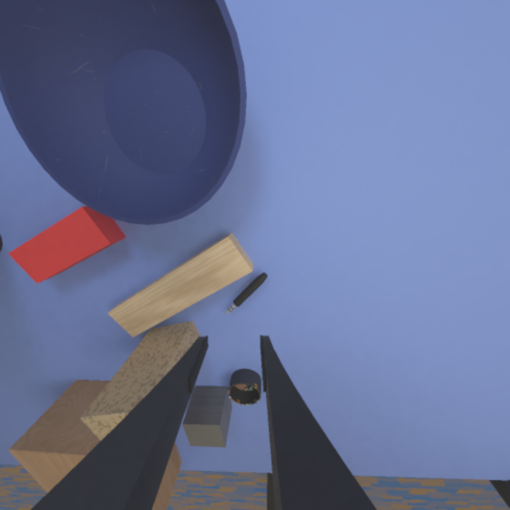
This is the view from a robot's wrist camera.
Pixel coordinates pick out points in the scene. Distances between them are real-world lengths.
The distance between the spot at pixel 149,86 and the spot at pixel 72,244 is 12.6 cm.
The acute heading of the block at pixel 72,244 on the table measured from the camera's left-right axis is 26°.
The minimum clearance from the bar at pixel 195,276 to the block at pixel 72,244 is 4.4 cm.
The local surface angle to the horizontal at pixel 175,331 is 90°.
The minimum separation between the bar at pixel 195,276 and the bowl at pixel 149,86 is 3.3 cm.
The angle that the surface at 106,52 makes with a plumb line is 57°.
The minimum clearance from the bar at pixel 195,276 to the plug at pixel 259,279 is 1.0 cm.
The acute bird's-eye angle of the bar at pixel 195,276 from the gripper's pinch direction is 33°.
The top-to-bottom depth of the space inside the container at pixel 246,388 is 1.4 cm.
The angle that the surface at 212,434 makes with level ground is 0°.
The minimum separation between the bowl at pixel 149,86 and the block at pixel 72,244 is 2.2 cm.
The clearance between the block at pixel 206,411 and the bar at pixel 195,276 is 9.6 cm.
